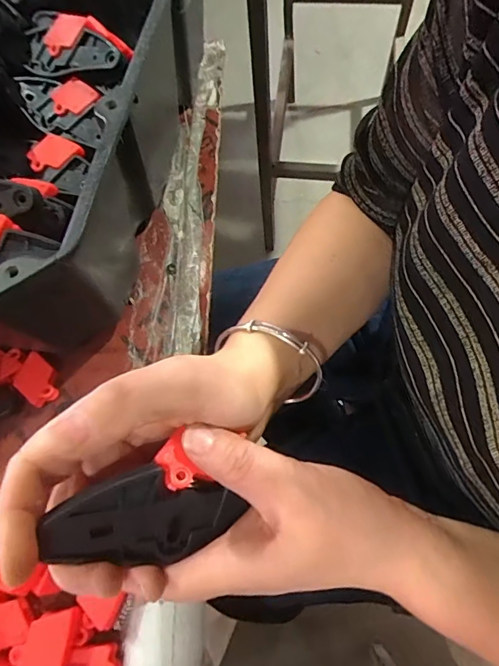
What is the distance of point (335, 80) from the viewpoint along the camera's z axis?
61.45 inches

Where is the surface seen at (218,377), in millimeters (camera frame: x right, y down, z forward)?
(-14, 20, 202)

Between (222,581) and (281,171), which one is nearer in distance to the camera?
(222,581)

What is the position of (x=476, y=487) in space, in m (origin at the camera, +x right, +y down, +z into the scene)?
(0.115, 0.078, 0.225)

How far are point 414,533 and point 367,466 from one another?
0.258 meters

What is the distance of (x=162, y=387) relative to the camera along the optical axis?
181mm

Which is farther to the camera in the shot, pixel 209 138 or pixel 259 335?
pixel 209 138

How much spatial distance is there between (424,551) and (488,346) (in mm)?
106

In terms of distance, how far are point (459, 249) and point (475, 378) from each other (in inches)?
2.65

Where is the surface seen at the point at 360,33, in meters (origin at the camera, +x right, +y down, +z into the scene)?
(0.363, -0.980, 1.470)

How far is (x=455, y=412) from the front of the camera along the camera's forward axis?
23.5cm

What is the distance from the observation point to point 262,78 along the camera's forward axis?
727mm

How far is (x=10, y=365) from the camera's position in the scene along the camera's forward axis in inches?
14.47

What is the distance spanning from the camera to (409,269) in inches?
9.85

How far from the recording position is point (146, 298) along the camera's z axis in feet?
1.297

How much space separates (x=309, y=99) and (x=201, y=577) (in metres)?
1.616

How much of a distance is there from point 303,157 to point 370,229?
1139 mm

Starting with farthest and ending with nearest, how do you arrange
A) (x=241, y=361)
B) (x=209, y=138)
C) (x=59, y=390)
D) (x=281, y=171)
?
1. (x=281, y=171)
2. (x=209, y=138)
3. (x=59, y=390)
4. (x=241, y=361)

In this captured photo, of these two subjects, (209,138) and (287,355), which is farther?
(209,138)

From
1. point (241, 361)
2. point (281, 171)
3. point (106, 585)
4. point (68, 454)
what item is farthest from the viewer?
point (281, 171)

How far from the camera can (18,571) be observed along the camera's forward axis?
165mm

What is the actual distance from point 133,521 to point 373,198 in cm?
24.1

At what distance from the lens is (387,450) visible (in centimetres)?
45.3
